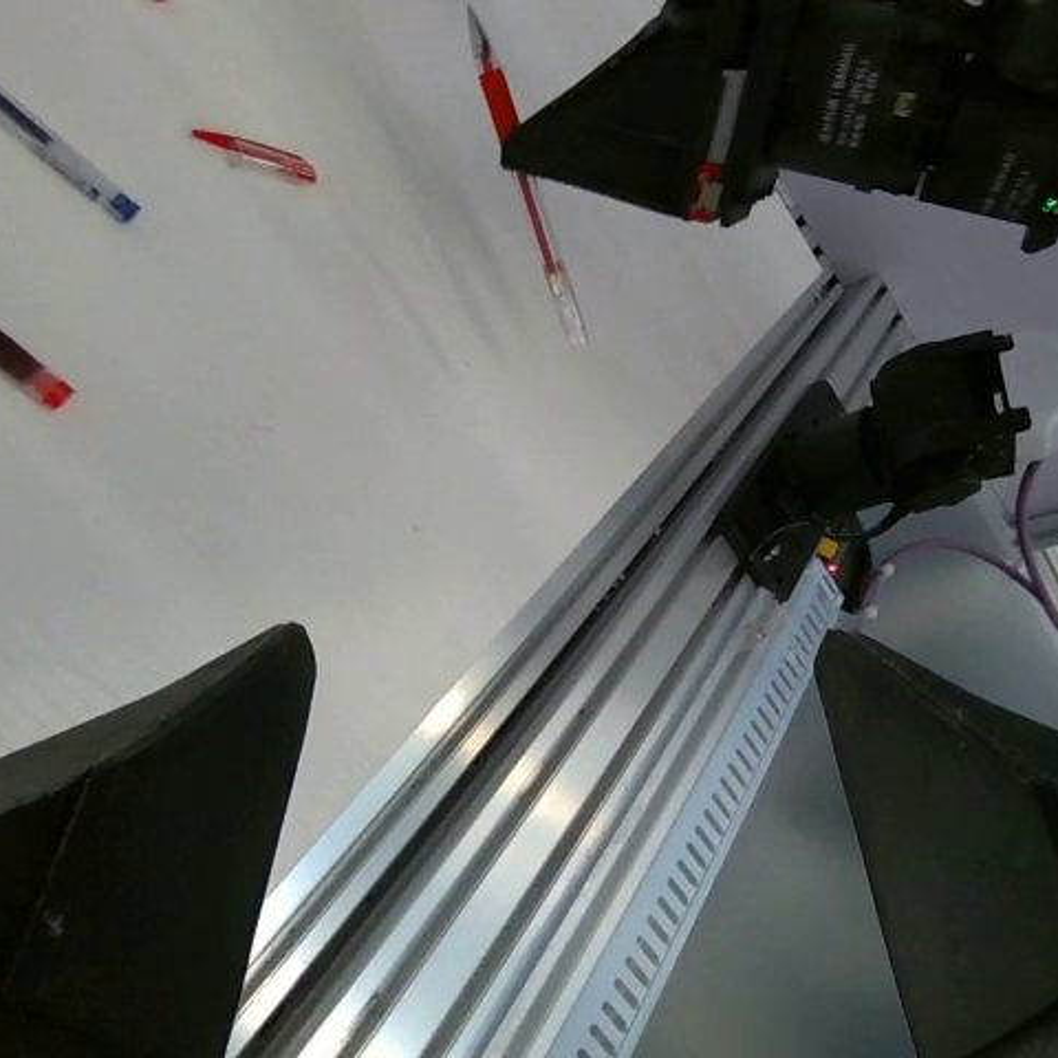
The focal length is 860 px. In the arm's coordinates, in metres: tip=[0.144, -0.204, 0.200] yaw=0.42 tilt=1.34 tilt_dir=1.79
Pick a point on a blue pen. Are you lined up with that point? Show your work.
Blue pen: pixel (82, 170)
Going straight down, the gripper lands at: (186, 760)
Error right in the picture: about -0.078 m
Error up in the picture: about 0.199 m
Picture right, in the arm's axes = (cos(yaw), sin(yaw)) = (cos(0.42), sin(0.42)) = (0.913, 0.408)
Picture up, in the arm's axes = (-sin(yaw), cos(yaw)) = (-0.408, 0.913)
Move = error right * picture right + error up * picture up = -0.078 * (0.913, 0.408) + 0.199 * (-0.408, 0.913) = (-0.152, 0.150) m
Target = tip + move = (0.144, -0.204) + (-0.152, 0.150) = (-0.008, -0.054) m
Distance to move = sqrt((-0.152)^2 + 0.150^2) = 0.214 m
Lined up (within 0.02 m)? 0.214 >= 0.02, so no
